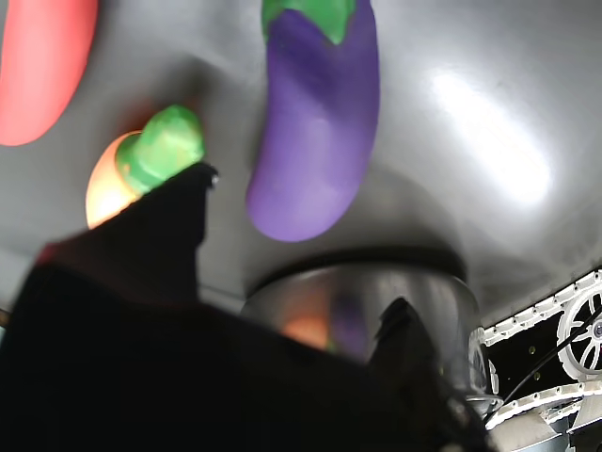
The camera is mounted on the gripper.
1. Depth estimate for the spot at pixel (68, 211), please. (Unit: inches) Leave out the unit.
8.8
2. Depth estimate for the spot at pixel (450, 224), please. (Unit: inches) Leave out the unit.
9.1
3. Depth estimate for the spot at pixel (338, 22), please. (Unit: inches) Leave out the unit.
4.2
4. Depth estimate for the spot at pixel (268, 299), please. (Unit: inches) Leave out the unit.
10.1
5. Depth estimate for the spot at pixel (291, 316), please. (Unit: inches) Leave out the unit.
9.4
